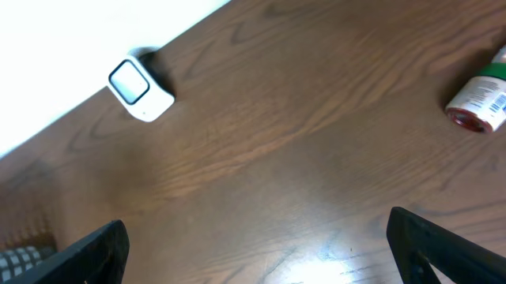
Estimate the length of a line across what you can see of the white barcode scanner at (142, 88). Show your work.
Physical span ~ 13.8 cm
Opposite edges: (121, 61), (162, 113)
Span in the image = sqrt((162 - 121)**2 + (113 - 61)**2) = 66 px
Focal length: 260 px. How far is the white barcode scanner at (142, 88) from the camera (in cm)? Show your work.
Distance = focal length * physical span / span in the image = 260 * 13.8 / 66 = 54.4 cm
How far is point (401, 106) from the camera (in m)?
0.445
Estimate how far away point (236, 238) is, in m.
0.515
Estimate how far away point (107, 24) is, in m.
0.512
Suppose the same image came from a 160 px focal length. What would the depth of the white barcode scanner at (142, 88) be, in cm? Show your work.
Distance = focal length * physical span / span in the image = 160 * 13.8 / 66 = 33.5 cm
